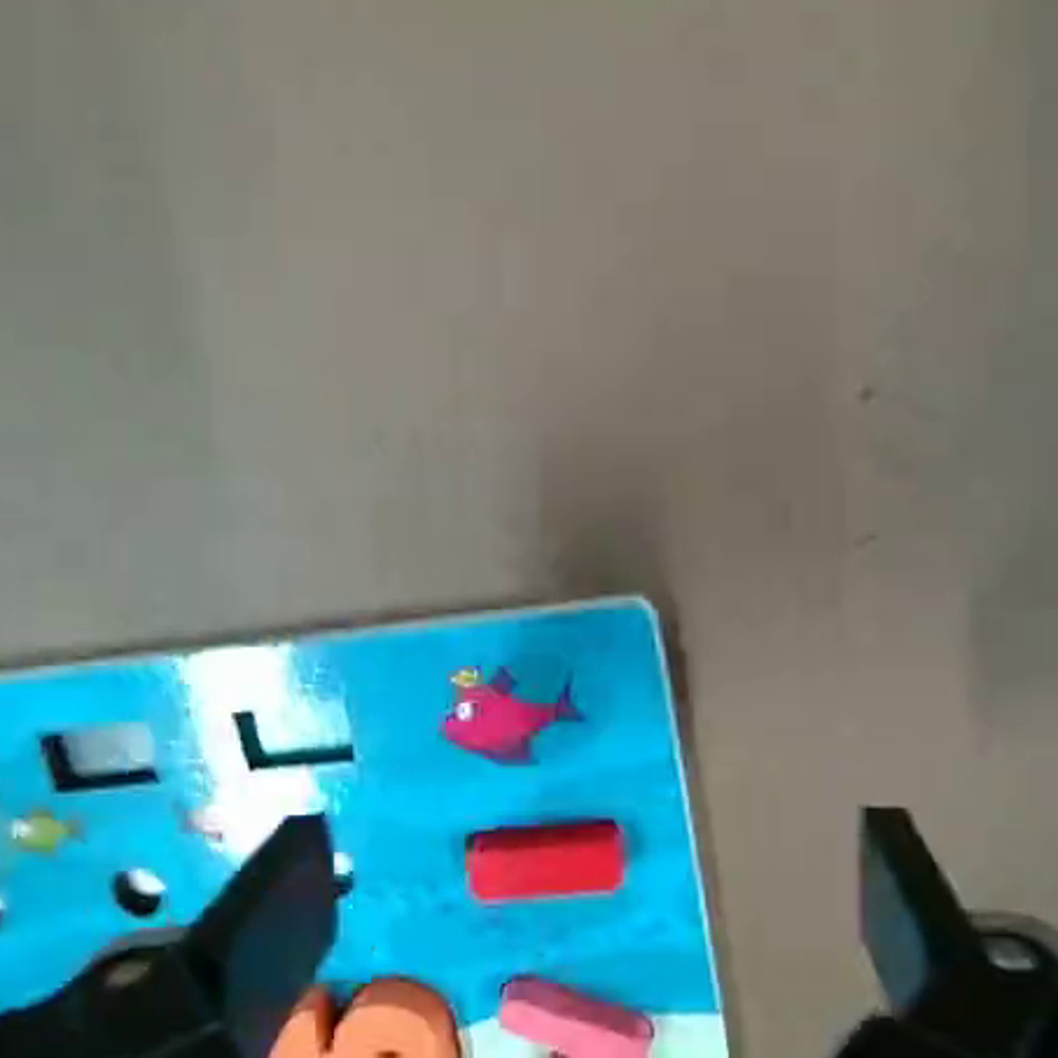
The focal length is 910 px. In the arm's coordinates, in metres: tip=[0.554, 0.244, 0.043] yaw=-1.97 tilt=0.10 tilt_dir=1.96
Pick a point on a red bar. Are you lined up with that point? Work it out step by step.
Red bar: at (543, 858)
Going straight down, the gripper lands at: (623, 741)
Gap right in the picture: about -0.016 m
Gap up in the picture: about -0.023 m
Picture right, in the arm's axes = (cos(yaw), sin(yaw)) = (cos(-1.97), sin(-1.97)) = (-0.389, -0.921)
Picture up, in the arm's axes = (-sin(yaw), cos(yaw)) = (0.921, -0.389)
Move = gap right * picture right + gap up * picture up = -0.016 * (-0.389, -0.921) + (-0.023) * (0.921, -0.389) = (-0.015, 0.024) m
New position = tip + move = (0.554, 0.244) + (-0.015, 0.024) = (0.539, 0.268) m
Length of the move = sqrt((-0.015)^2 + 0.024^2) = 0.028 m
Lined up (within 0.02 m)? 0.028 >= 0.02, so no
